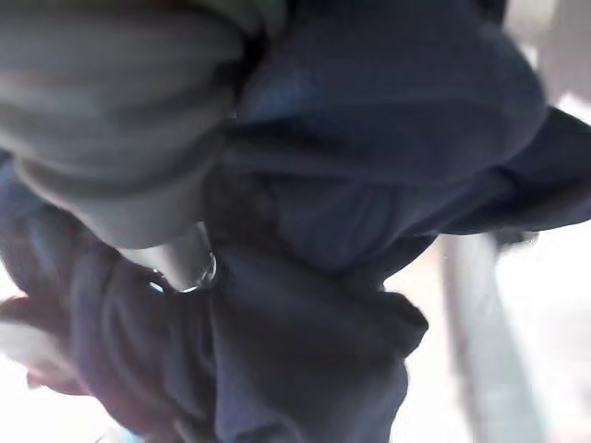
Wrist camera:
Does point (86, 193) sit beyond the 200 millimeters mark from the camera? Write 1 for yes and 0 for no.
0
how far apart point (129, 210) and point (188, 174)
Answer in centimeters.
~1.7 centimeters.
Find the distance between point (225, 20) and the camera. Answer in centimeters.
~6.2 centimeters.
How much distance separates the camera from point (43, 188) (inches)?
~2.5 inches.
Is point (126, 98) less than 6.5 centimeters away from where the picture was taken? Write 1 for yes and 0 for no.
1
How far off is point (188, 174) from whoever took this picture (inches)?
~2.7 inches.
